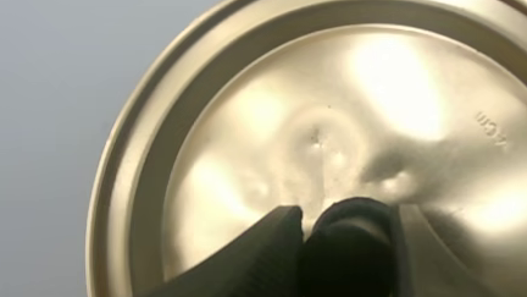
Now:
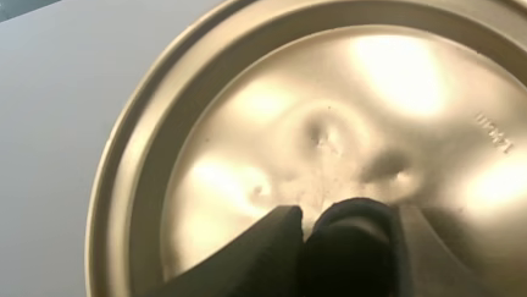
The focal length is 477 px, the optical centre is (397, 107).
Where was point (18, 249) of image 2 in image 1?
[12, 158]
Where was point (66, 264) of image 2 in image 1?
[68, 176]
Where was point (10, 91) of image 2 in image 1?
out of view
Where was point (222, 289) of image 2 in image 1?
on the gripper
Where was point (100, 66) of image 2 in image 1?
out of view
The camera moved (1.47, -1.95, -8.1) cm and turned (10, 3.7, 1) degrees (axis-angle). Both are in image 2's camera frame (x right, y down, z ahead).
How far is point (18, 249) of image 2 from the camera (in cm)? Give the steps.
Same point in image 1: (12, 158)
Lens distortion: too large to triangulate
Depth ≈ 39.3 cm
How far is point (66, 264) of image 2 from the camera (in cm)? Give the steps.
Same point in image 1: (68, 176)
Lens distortion: too large to triangulate
Depth ≈ 40.9 cm
